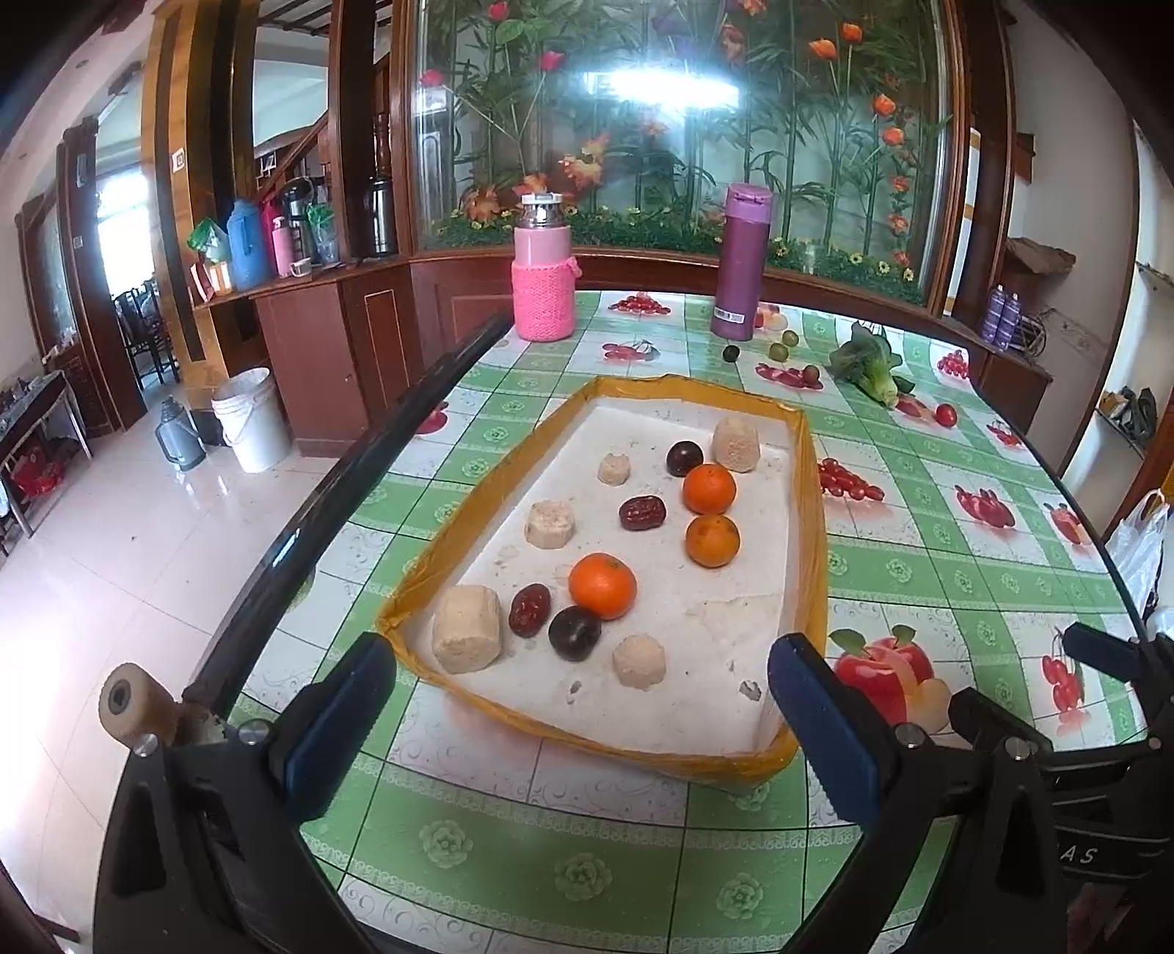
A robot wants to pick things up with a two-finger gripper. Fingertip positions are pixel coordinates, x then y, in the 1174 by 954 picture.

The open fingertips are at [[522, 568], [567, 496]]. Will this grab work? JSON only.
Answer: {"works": true}

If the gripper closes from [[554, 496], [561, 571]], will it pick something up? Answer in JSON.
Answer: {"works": true}

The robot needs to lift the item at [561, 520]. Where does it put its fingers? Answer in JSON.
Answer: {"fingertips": [[547, 495], [550, 575]]}

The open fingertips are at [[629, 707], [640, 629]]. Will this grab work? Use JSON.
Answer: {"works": true}

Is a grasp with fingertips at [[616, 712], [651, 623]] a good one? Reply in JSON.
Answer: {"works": true}

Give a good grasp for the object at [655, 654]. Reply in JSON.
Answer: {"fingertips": [[638, 629], [638, 708]]}

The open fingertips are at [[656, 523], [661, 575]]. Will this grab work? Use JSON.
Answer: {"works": false, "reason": "misses"}

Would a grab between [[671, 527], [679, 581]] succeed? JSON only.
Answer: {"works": false, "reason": "slips"}

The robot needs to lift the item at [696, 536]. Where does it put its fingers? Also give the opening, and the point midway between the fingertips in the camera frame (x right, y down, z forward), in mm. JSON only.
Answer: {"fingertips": [[664, 549], [754, 556]], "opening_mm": 57, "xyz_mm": [79, 28, 264]}

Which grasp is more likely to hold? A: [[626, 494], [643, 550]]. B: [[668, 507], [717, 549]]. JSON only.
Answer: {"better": "A", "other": "slips"}

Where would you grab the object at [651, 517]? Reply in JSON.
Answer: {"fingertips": [[619, 499], [664, 542]]}

